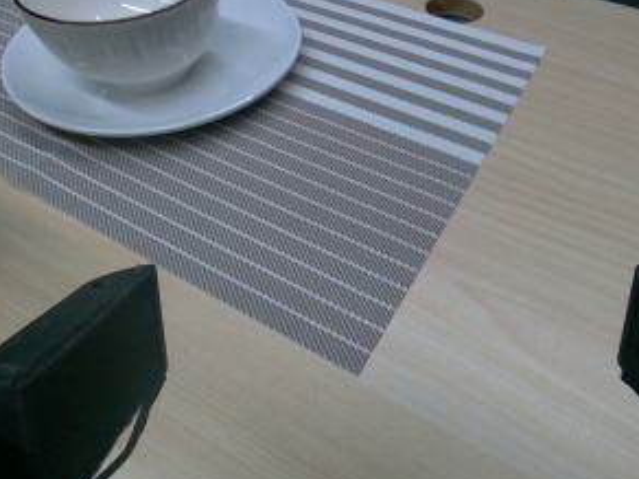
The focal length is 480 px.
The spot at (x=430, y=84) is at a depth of 333 millimetres.
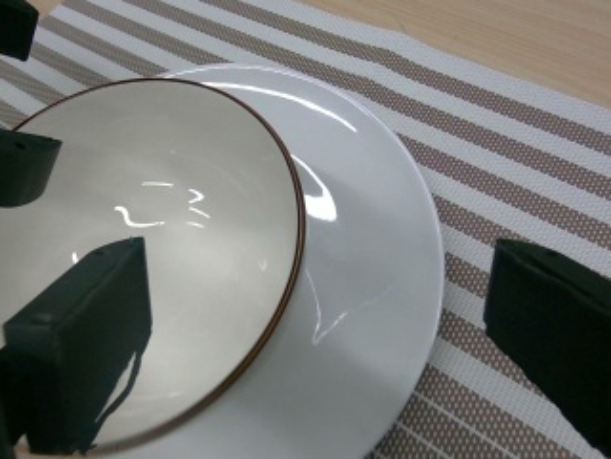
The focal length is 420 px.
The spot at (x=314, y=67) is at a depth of 232 millimetres.
